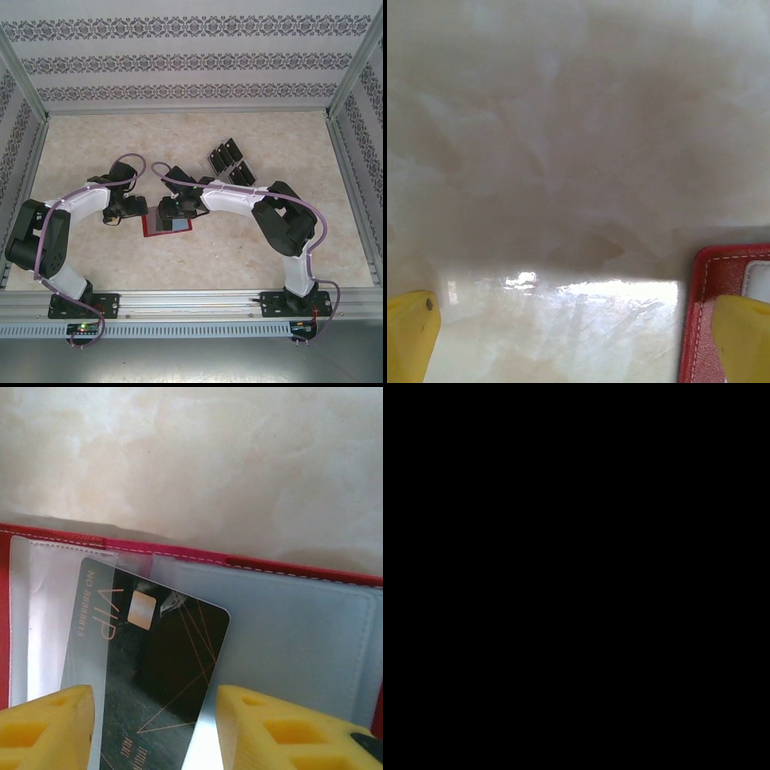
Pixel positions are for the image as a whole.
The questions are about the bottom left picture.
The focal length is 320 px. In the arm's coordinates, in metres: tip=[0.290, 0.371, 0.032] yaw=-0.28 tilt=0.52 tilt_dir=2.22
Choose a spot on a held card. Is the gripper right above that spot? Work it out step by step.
Held card: pixel (153, 658)
Spot straight below the gripper: (168, 684)
Offset right in the image ~ -0.005 m
Offset up in the image ~ 0.008 m
Image right, in the arm's axes = (cos(yaw), sin(yaw)) = (cos(-0.28), sin(-0.28)) = (0.961, -0.276)
Image up, in the arm's axes = (-sin(yaw), cos(yaw)) = (0.276, 0.961)
Move = offset right * image right + offset up * image up = -0.005 * (0.961, -0.276) + 0.008 * (0.276, 0.961) = (-0.003, 0.009) m
New position = tip + move = (0.290, 0.371) + (-0.003, 0.009) = (0.287, 0.380) m
Length of the move = sqrt((-0.003)**2 + 0.009**2) = 0.009 m
Lined up (within 0.02 m)? 0.009 < 0.02, so yes
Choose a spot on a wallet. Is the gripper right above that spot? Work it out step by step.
Wallet: pixel (313, 626)
Spot straight below the gripper: (168, 684)
Offset right in the image ~ 0.042 m
Offset up in the image ~ 0.021 m
Image right, in the arm's axes = (cos(yaw), sin(yaw)) = (cos(-0.28), sin(-0.28)) = (0.961, -0.276)
Image up, in the arm's axes = (-sin(yaw), cos(yaw)) = (0.276, 0.961)
Move = offset right * image right + offset up * image up = 0.042 * (0.961, -0.276) + 0.021 * (0.276, 0.961) = (0.046, 0.009) m
New position = tip + move = (0.290, 0.371) + (0.046, 0.009) = (0.336, 0.380) m
Length of the move = sqrt(0.046**2 + 0.009**2) = 0.047 m
Lined up (within 0.02 m)? 0.047 >= 0.02, so no
